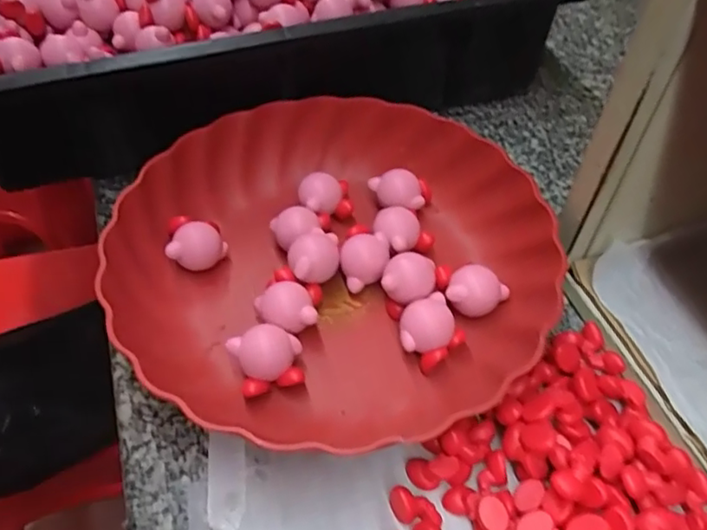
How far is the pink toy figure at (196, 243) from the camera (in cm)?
35.4
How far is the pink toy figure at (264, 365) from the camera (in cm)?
30.5
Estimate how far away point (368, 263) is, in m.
0.333
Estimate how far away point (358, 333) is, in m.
0.312
